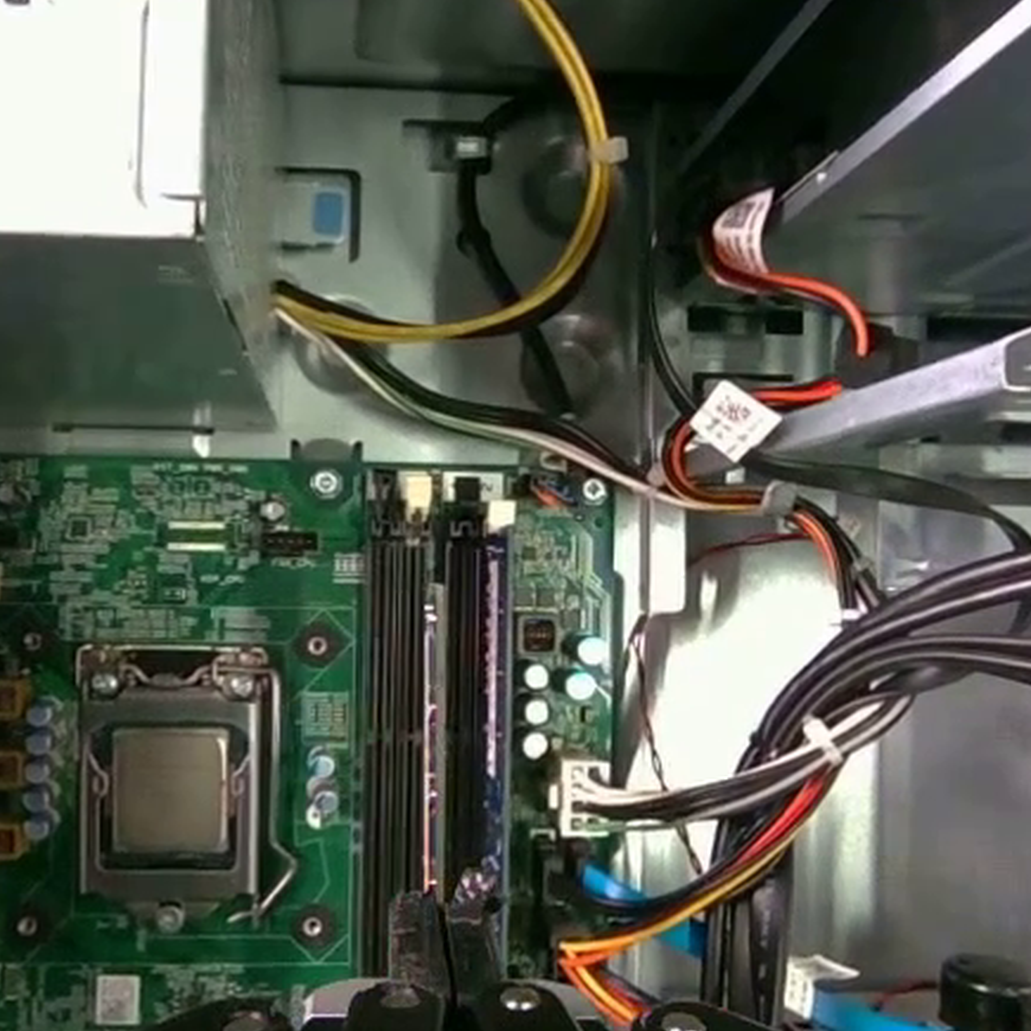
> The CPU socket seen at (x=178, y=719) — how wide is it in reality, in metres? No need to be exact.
0.05 m
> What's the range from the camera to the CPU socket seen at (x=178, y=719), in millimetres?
244 mm
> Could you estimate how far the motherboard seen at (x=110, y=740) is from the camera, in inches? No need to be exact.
10 in
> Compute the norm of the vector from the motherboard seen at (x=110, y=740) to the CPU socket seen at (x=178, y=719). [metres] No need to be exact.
0.02 m
